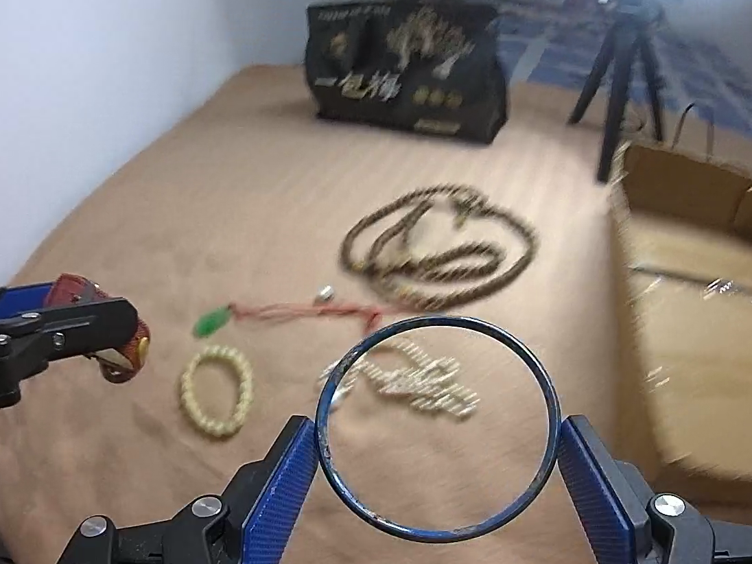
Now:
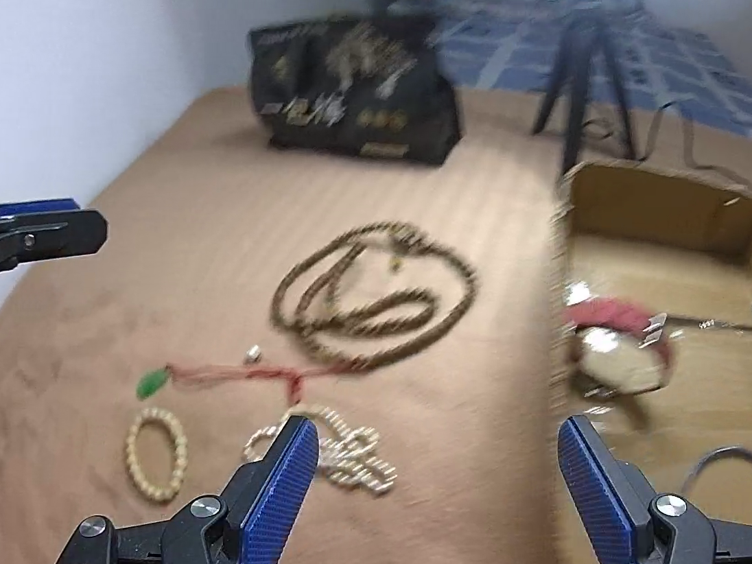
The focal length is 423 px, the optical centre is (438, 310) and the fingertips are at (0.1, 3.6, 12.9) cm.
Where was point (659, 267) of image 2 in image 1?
[692, 240]
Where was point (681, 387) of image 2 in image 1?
[715, 337]
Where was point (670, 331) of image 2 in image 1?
[703, 292]
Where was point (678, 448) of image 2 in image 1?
[716, 385]
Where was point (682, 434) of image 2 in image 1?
[718, 374]
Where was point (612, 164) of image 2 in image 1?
[653, 147]
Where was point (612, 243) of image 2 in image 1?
[652, 216]
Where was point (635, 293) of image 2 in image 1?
[673, 259]
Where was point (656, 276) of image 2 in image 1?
[691, 247]
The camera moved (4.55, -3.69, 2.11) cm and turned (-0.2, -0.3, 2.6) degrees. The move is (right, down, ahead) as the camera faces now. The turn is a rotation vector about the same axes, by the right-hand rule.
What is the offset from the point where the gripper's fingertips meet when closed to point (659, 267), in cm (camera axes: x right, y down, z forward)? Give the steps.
Match in image 1: (692, 240)
Lens distortion: too large to triangulate
Estimated depth ≈ 27.5 cm
Right of the camera ≈ 16.0 cm
Down from the camera ≈ -3.1 cm
From the fingertips = (right, down, depth) - fingertips = (16.0, -3.1, 27.5) - (0.1, 3.6, 12.9) = (15.9, -6.7, 14.6) cm
Would the fingertips close on that exact spot? no
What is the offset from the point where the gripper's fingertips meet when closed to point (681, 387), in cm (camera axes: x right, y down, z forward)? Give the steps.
Match in image 1: (715, 337)
Lens distortion: too large to triangulate
Estimated depth ≈ 21.6 cm
Right of the camera ≈ 14.3 cm
Down from the camera ≈ 4.5 cm
From the fingertips = (right, down, depth) - fingertips = (14.3, 4.5, 21.6) - (0.1, 3.6, 12.9) = (14.2, 0.9, 8.7) cm
Would the fingertips close on that exact spot? no
